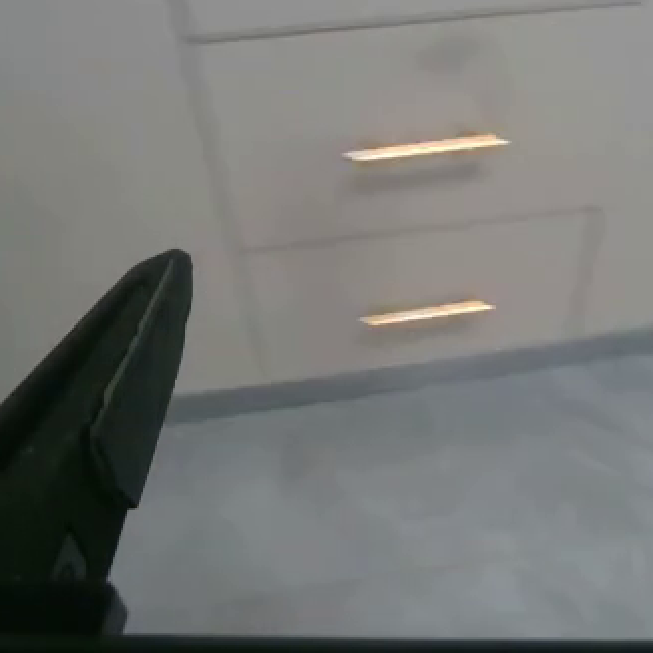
> I need the length of the drawer at 505,264. No need to be exact. Tell me briefly.
close to 37 cm
> how far away is the drawer at 505,264 from the brass handle at 469,308
No need to be exact. Tell me briefly.
Estimated: 7 cm.
